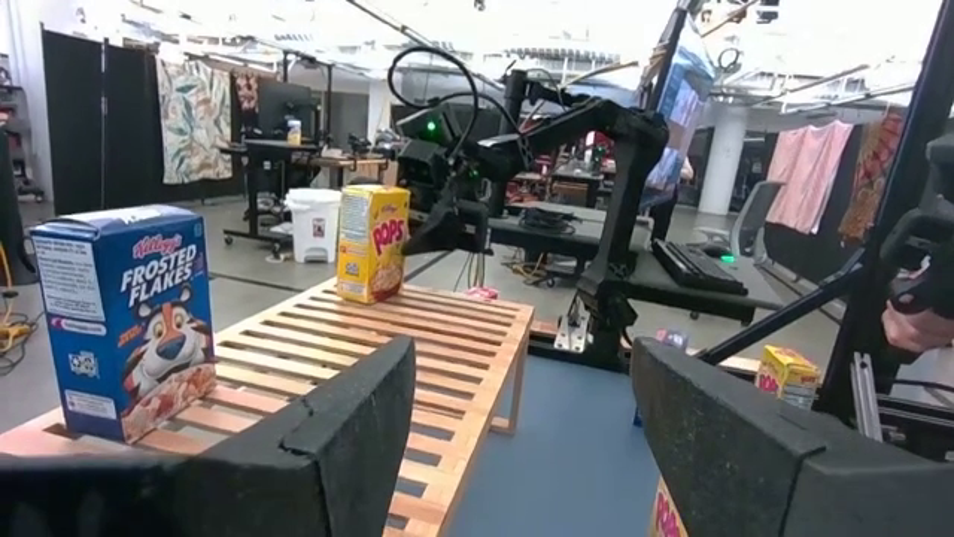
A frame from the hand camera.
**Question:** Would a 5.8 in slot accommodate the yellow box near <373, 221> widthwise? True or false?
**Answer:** true

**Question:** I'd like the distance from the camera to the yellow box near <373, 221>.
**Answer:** roughly 50.1 cm

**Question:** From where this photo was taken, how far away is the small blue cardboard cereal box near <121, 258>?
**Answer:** roughly 25.1 cm

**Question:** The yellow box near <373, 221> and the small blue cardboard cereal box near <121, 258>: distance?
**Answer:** roughly 26.5 cm

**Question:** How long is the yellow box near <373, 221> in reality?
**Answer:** roughly 12.4 cm

